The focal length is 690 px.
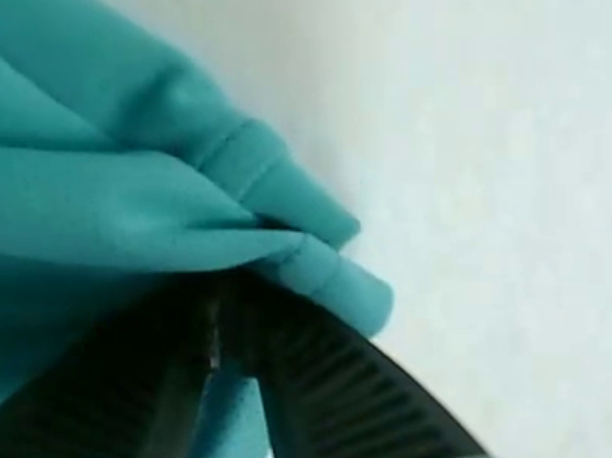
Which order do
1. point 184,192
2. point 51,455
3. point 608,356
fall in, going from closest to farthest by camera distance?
point 51,455 → point 184,192 → point 608,356

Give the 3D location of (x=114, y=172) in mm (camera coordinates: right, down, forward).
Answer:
(-31, -9, 111)

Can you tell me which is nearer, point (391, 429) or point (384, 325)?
point (391, 429)

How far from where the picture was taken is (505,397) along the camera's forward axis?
14.0 centimetres

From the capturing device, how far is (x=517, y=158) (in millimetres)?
125

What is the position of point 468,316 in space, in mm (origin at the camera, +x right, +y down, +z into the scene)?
(30, 16, 134)

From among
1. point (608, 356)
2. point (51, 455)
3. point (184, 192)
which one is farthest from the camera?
point (608, 356)

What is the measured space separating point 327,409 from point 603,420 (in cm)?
7.5

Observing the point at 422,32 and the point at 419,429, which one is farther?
the point at 422,32

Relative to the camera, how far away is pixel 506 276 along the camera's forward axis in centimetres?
13.2

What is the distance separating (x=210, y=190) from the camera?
115 mm

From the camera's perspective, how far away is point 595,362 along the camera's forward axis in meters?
0.14

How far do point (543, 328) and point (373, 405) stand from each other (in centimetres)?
5.4

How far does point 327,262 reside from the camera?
121 mm

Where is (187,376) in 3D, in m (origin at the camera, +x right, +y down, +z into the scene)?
(-0.018, 0.023, 0.110)

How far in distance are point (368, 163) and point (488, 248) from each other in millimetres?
28

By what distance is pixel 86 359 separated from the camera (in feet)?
0.34

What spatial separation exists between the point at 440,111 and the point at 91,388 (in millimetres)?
72

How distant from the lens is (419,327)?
13.3 centimetres

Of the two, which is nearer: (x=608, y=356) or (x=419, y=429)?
(x=419, y=429)

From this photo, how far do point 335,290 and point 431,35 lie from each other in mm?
46

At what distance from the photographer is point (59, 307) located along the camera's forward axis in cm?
12.3

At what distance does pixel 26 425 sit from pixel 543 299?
9.3 cm
